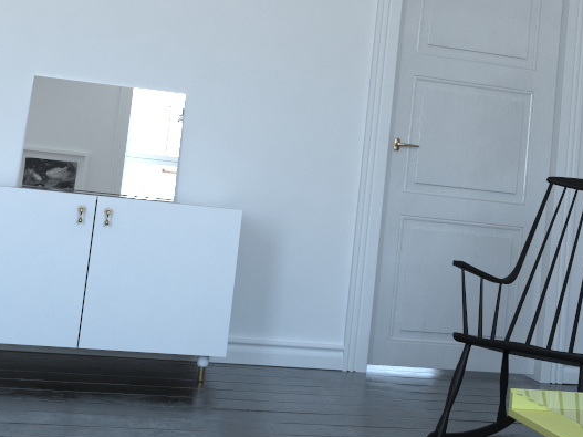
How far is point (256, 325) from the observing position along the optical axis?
15.7 ft

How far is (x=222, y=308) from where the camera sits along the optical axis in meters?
4.18

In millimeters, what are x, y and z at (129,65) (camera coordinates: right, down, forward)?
(-765, -723, 4608)

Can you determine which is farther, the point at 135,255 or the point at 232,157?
the point at 232,157

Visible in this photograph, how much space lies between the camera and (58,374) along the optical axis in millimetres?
4130

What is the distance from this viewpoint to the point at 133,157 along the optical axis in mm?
4597

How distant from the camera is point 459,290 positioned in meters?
5.03

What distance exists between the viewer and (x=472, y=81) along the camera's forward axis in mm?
5003

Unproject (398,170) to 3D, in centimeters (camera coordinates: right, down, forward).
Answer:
(55, -24, 494)

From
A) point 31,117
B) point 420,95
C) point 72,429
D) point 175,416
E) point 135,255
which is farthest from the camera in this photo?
point 420,95

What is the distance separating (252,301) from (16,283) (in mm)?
1193

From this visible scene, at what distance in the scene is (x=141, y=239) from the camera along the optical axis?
4.10 metres

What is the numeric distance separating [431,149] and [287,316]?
43.9 inches

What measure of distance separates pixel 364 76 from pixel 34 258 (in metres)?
1.82

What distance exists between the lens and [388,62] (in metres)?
4.83

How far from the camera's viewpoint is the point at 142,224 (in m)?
4.10

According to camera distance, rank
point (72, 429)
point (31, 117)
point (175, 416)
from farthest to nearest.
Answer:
point (31, 117)
point (175, 416)
point (72, 429)

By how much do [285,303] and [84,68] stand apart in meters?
1.47

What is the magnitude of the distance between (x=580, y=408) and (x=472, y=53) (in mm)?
3787

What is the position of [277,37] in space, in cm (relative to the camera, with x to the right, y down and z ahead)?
(-7, -89, 474)

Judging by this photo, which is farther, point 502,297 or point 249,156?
point 502,297

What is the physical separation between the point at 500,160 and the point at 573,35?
2.54ft

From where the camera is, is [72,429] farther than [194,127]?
No
